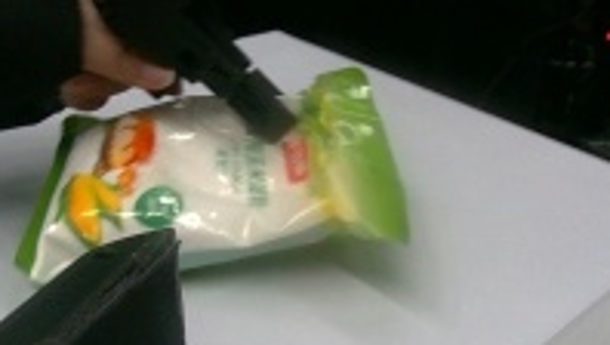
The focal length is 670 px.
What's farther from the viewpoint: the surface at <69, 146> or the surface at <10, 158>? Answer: It would be the surface at <10, 158>.
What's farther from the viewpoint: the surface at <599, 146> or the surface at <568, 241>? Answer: It would be the surface at <599, 146>.
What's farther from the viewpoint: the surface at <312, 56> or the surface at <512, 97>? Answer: It would be the surface at <512, 97>.
